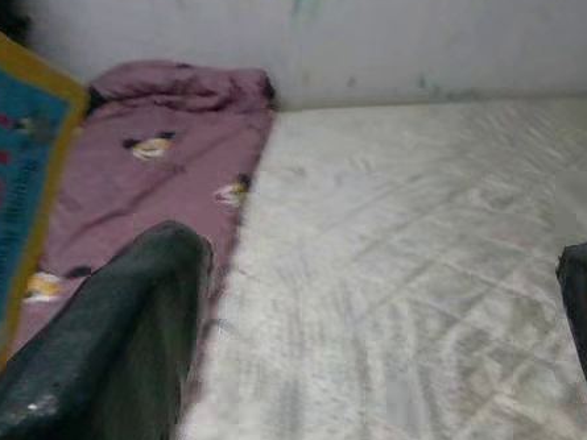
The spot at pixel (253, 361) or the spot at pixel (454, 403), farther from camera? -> The spot at pixel (253, 361)
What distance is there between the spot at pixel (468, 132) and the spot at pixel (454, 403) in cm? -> Roughly 80.1 cm
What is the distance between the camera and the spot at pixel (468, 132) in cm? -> Roughly 121.5 cm
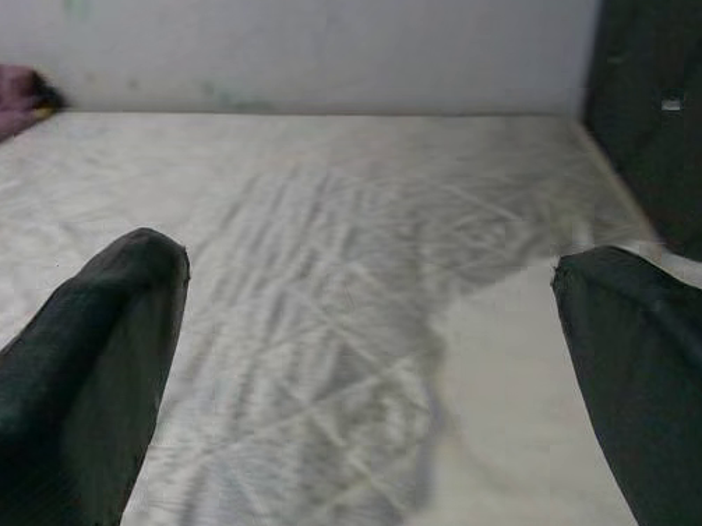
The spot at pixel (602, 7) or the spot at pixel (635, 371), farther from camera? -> The spot at pixel (602, 7)
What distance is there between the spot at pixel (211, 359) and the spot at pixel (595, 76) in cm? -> Roughly 92.5 cm
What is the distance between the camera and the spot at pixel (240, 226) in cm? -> Roughly 88.8 cm
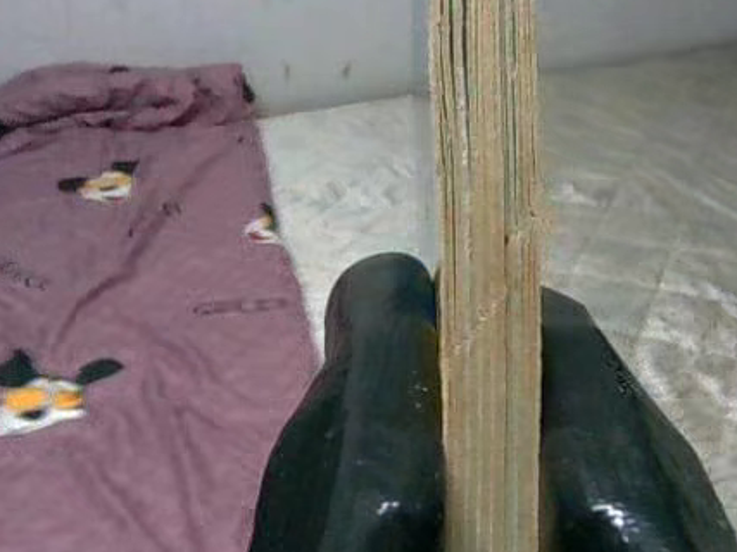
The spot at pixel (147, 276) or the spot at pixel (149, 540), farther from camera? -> The spot at pixel (147, 276)
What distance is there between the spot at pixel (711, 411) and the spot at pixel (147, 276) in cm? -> Roughly 63.3 cm
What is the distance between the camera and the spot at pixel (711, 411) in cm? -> Roughly 62.0 cm
